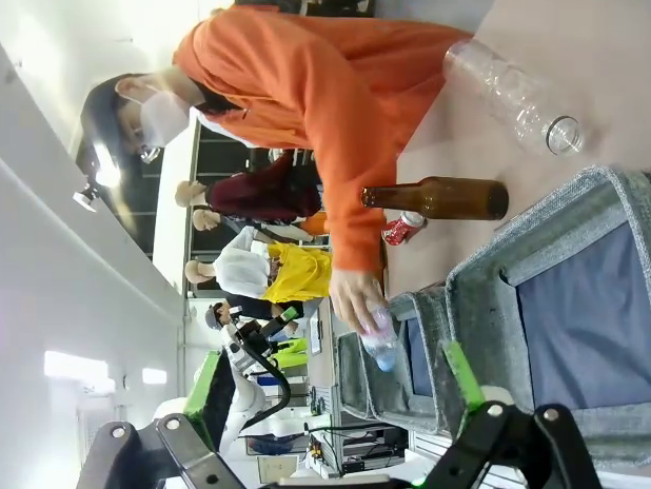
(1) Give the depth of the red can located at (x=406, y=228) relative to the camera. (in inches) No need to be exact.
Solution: 29 inches, roughly.
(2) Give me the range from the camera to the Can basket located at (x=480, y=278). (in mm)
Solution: Maybe 458 millimetres.
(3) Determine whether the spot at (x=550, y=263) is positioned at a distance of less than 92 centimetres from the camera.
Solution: yes
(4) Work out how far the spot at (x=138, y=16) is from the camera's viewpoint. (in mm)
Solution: Close to 3165 millimetres.
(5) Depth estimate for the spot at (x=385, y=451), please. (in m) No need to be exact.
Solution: It's about 2.34 metres away.
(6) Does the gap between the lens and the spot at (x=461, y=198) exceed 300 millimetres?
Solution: yes
